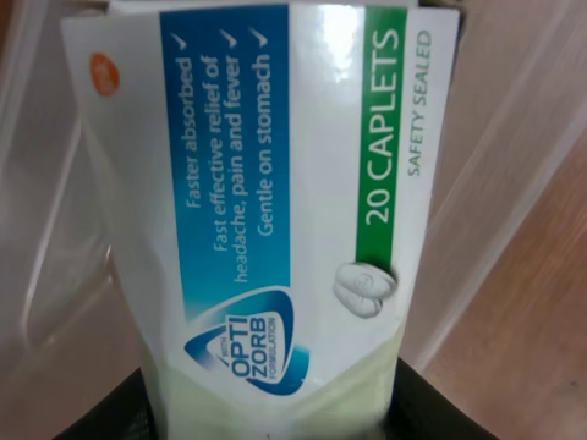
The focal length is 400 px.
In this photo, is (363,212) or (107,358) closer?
(363,212)

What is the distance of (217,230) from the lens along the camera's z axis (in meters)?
0.056

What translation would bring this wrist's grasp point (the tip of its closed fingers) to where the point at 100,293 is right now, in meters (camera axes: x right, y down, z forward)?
(-0.103, 0.008, 0.123)

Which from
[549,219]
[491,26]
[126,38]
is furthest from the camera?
[549,219]

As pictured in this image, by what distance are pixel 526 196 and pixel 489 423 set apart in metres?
0.145

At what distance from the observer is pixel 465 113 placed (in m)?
0.196

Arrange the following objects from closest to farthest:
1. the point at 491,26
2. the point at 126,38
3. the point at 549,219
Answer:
the point at 126,38 → the point at 491,26 → the point at 549,219

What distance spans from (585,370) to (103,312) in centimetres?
28.4

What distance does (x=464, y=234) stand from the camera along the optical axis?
0.214 metres

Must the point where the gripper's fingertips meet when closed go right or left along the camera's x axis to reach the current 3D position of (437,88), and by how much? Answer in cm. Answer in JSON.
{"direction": "right", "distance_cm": 2.5}

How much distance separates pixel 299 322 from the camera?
0.061 m

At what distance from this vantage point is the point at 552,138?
0.659ft

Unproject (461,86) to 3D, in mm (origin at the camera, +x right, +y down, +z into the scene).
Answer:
(80, -64, 192)

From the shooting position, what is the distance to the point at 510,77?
0.192 meters

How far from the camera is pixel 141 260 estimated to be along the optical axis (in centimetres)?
5.9

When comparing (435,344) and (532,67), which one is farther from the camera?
(435,344)

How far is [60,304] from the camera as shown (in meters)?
0.219

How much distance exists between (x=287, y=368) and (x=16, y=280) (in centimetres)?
21.7

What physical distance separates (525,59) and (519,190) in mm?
63

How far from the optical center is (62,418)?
240 millimetres

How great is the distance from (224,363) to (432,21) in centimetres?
5.8

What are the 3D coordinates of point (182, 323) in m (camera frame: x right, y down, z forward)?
(-0.017, 0.016, 0.060)

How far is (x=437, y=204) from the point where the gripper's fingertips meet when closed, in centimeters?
14.5

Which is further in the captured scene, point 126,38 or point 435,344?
point 435,344

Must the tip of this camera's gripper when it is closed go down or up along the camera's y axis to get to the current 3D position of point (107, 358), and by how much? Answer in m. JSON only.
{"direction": "down", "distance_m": 0.048}

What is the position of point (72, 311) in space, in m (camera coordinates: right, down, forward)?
(-0.126, 0.052, 0.220)

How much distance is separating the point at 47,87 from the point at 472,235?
0.749 ft
